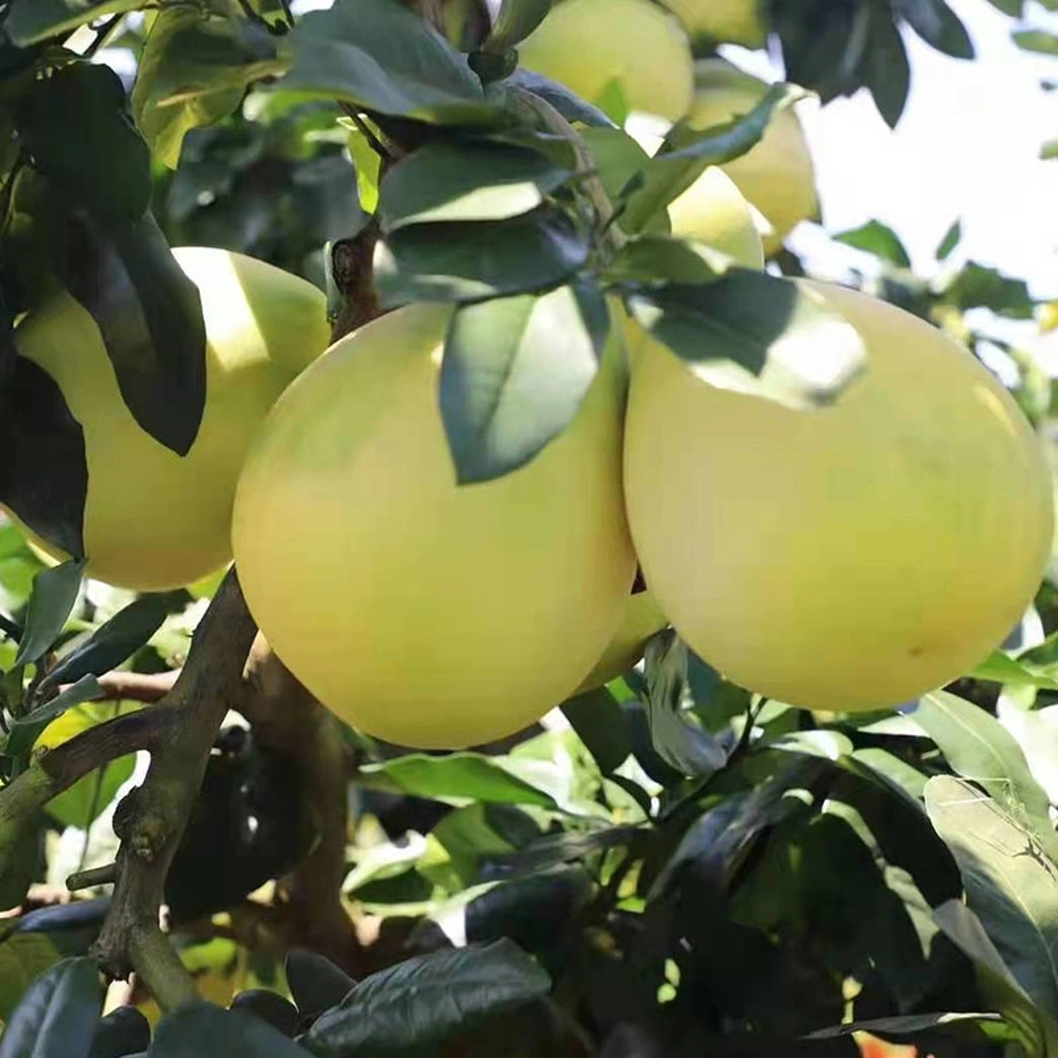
Input: Which one is farther, camera-wise: the yellow pomelo at x=427, y=548 or the thick branch at x=171, y=802?
Output: The thick branch.
Input: Let me know the depth of the green leaf at x=754, y=337.
Output: 27.8 in.
Input: depth from camera for the glossy leaf at x=142, y=320
Output: 34.9 in.
Input: Tell me the distance from the viewpoint to the surface at x=68, y=304.
Output: 37.1 in.
Input: How far from the camera would you say the surface at x=69, y=554 is?
Output: 36.5 in.
